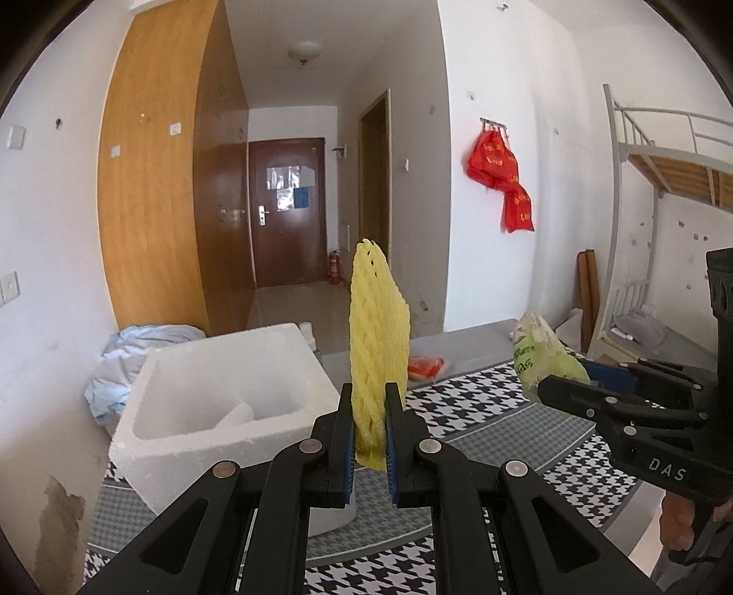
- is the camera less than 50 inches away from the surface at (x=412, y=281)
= no
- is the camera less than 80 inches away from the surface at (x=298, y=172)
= no
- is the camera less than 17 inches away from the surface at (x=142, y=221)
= no
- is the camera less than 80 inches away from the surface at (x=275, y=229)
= no
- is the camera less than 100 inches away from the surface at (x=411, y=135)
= yes
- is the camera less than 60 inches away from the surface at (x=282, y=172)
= no
